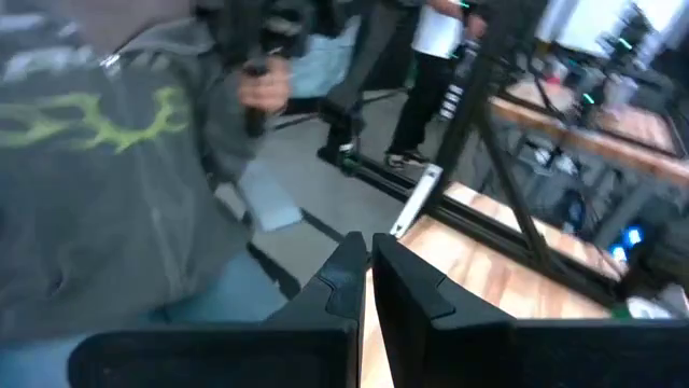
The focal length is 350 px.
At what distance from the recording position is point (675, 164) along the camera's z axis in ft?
3.917

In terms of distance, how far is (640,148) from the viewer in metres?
1.288

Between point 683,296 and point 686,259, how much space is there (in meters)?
0.080

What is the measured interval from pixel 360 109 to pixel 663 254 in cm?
55.3

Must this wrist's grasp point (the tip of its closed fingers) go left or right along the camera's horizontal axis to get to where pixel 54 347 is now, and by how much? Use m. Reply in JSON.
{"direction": "left", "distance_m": 0.315}

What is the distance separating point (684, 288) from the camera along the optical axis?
1.678ft

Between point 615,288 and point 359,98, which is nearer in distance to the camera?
point 615,288

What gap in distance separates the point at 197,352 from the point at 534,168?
8.377ft

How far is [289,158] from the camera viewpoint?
2267 mm

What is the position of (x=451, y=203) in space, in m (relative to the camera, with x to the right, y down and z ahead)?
(0.222, 0.026, 0.715)

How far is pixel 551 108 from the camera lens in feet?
4.584

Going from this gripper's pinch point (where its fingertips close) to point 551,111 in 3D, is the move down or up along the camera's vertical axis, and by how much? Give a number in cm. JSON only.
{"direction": "up", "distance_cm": 33.2}

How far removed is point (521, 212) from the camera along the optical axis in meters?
0.590

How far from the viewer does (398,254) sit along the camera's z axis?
0.087 meters

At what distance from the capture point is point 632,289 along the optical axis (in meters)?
0.539

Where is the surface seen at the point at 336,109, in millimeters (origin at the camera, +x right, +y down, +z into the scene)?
(-13, -166, 720)

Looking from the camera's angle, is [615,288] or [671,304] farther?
[615,288]

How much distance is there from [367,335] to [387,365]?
44 mm

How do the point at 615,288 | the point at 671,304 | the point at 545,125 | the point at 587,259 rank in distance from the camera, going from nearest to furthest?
1. the point at 671,304
2. the point at 615,288
3. the point at 587,259
4. the point at 545,125

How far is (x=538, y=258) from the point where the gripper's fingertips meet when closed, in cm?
60.5

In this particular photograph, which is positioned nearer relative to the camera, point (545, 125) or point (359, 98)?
point (359, 98)

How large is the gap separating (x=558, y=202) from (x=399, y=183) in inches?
60.89

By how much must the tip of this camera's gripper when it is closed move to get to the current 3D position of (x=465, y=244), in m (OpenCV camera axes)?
(0.215, 0.080, 0.532)

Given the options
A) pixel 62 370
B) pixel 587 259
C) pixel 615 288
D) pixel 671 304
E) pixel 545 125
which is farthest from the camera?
pixel 545 125

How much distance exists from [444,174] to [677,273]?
355 mm

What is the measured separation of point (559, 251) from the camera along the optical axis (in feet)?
2.104

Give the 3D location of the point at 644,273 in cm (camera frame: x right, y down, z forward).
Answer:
(45.6, 12.5, 52.3)
